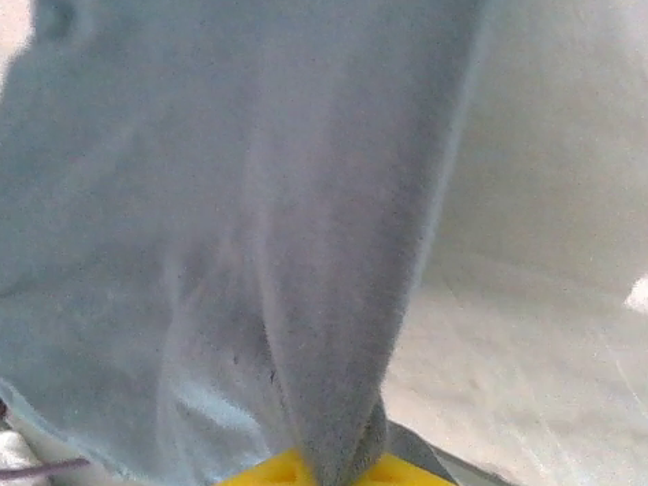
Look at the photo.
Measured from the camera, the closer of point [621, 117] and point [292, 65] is point [621, 117].
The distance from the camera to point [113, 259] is 9.7 inches.
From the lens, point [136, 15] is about 10.0 inches away.
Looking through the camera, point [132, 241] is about 9.7 inches away.
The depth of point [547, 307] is 6.9 inches.
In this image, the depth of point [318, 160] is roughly 7.3 inches.
